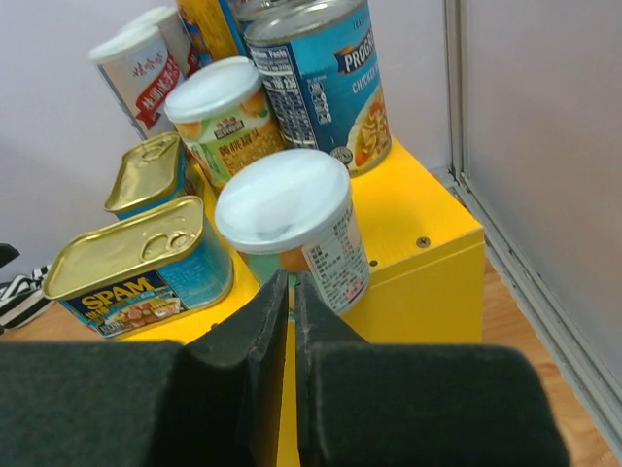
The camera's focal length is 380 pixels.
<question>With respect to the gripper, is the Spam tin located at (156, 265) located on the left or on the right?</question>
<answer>It's left for the Spam tin located at (156, 265).</answer>
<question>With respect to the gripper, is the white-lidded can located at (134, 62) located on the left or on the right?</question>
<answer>It's left for the white-lidded can located at (134, 62).</answer>
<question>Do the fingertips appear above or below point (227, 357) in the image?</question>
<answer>The fingertips appear above point (227, 357) in the image.</answer>
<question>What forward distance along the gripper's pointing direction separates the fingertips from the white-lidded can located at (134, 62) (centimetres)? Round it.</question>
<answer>Roughly 23 cm ahead of the tips.</answer>
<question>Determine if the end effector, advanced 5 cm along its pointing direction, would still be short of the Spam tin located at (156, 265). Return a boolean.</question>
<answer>False</answer>
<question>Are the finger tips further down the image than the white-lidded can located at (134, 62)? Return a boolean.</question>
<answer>True.</answer>
